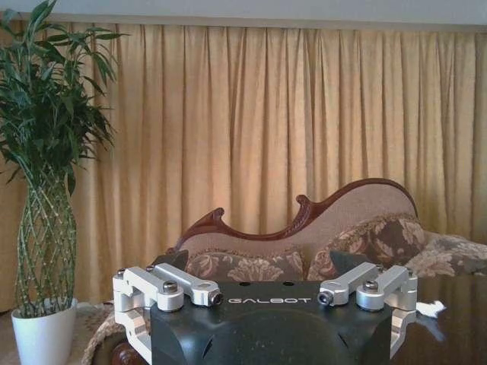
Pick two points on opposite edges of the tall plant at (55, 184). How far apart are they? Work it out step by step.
Actual span: about 170.7 cm
Edges: (52, 313), (60, 25)
Apparent span = sqrt((60 - 52)^2 + (313 - 25)^2) = 288 px
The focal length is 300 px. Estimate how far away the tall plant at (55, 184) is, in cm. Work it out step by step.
Depth = focal length * actual span / apparent span = 300 * 170.7 / 288 = 177.8 cm
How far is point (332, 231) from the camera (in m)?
1.94
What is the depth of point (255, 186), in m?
2.52
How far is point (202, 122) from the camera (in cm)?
249.8
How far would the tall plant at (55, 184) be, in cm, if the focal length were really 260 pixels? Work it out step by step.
Depth = focal length * actual span / apparent span = 260 * 170.7 / 288 = 154.1 cm
